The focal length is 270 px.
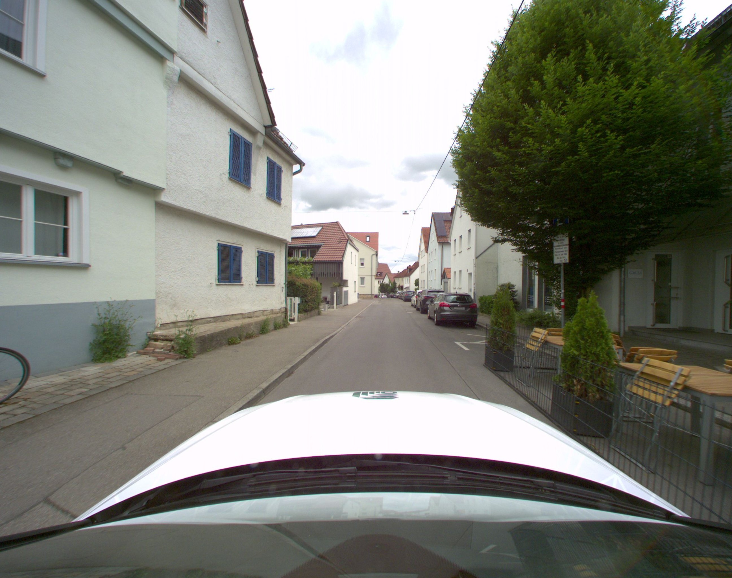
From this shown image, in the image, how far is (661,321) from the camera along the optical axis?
7.94m

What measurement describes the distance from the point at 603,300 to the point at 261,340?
32.9ft

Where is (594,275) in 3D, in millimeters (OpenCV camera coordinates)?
(6259, -319, 7682)

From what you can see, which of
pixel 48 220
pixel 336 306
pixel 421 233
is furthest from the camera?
pixel 421 233

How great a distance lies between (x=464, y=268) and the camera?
60.3 feet

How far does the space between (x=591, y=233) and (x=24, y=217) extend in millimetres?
11114

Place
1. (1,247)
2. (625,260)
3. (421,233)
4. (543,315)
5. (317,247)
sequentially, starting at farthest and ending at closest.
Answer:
1. (421,233)
2. (317,247)
3. (543,315)
4. (625,260)
5. (1,247)

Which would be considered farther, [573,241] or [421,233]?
[421,233]

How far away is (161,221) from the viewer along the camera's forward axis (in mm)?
5863

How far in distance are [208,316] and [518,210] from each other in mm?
8290

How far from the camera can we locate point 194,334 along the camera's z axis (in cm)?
565

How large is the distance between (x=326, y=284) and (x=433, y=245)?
18.7 m

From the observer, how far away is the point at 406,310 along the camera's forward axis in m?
20.8

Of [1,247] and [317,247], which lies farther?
[317,247]

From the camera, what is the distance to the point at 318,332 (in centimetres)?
930

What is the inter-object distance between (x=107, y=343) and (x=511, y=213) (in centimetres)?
928

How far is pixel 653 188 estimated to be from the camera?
5.21 meters

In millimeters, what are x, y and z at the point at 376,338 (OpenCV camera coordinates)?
(149, 1577, 8515)

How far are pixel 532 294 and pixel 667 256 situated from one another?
533 centimetres

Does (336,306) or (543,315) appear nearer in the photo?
(543,315)

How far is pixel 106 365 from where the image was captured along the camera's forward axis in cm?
460

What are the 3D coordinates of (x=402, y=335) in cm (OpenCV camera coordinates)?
(103, 158, 908)

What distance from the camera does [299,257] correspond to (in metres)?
27.1
